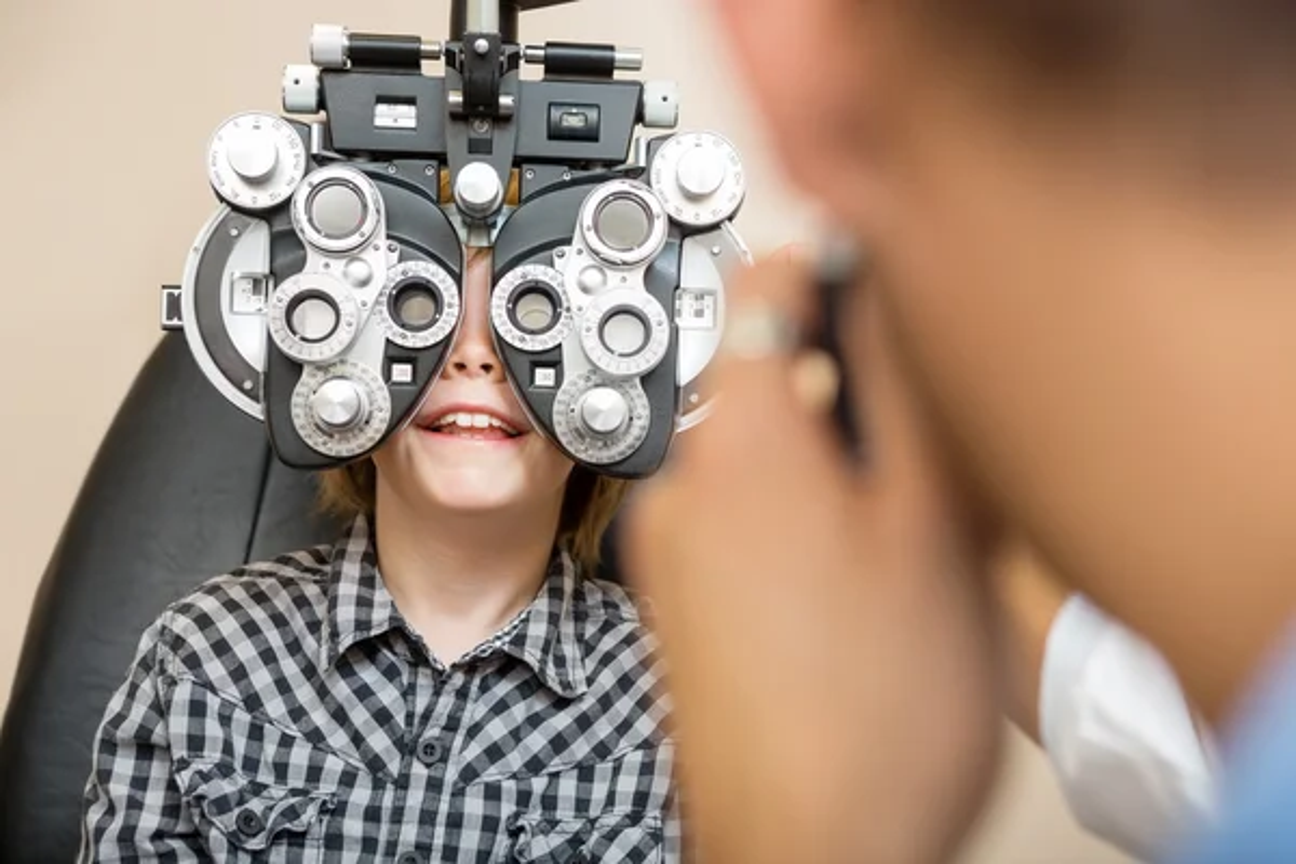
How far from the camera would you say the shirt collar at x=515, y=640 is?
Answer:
46.0 inches
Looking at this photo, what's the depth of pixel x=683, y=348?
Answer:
39.1 inches
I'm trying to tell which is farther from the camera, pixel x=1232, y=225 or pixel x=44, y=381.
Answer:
Pixel x=44, y=381
